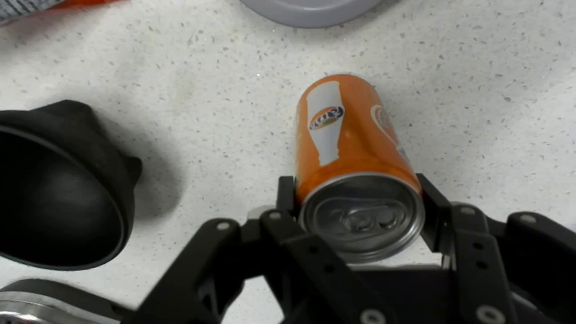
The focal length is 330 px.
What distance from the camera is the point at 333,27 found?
194 millimetres

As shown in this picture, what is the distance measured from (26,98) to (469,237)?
0.278 metres

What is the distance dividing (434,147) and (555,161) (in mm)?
91

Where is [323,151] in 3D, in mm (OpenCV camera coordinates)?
(15, -3, 151)

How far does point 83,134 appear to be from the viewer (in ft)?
0.645

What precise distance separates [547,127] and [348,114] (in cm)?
15.9

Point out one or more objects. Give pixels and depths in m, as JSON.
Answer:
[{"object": "orange soda can", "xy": [347, 131], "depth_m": 0.156}, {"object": "black footed bowl", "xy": [63, 189], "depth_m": 0.252}]

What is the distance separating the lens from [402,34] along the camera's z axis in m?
0.195

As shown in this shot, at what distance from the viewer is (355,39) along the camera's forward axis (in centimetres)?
19.7

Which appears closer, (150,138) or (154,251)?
(150,138)

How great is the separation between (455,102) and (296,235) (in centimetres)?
16.7

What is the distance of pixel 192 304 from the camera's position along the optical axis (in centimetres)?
8.1

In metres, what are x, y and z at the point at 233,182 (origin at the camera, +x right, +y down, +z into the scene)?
(-0.047, 0.020, 0.265)

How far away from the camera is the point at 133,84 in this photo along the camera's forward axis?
21.9cm

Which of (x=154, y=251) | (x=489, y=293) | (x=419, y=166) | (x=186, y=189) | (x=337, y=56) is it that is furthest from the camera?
(x=154, y=251)

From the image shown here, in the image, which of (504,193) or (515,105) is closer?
(515,105)

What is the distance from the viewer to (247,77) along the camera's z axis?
0.213 metres

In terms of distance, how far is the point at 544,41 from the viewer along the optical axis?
0.194m
